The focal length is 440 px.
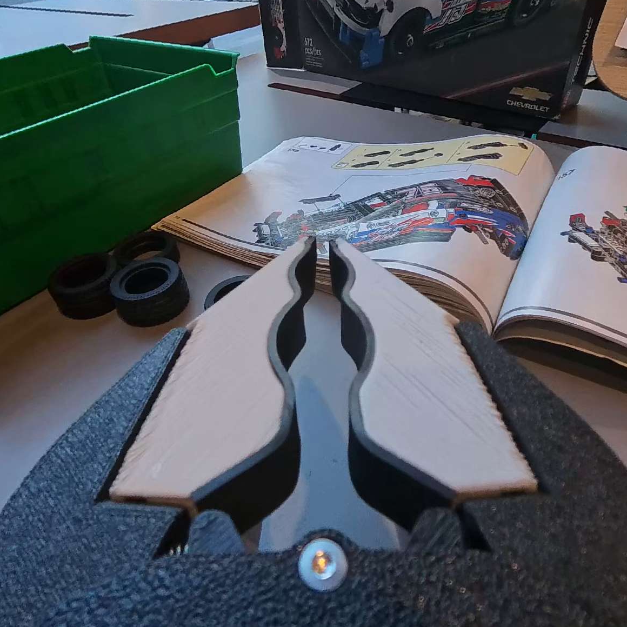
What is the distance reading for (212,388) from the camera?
8.2 cm

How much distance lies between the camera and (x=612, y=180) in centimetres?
27.3

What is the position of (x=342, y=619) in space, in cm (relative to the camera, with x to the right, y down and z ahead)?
(0.3, 3.3, 5.0)

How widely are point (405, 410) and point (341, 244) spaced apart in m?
0.07

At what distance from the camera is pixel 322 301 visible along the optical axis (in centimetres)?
27.3

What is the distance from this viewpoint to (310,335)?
0.25 m

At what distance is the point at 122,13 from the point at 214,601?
94.8 centimetres

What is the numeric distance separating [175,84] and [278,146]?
0.15 meters

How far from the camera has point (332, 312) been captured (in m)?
0.27

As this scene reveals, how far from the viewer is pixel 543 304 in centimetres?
20.9

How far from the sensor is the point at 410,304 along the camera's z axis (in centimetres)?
10.3

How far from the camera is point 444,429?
7.4cm

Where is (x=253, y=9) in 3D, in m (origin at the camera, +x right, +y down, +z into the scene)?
(-0.100, -0.529, 0.721)

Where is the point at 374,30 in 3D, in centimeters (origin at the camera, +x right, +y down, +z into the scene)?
(8.0, -36.3, 52.8)

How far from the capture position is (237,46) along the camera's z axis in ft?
2.50
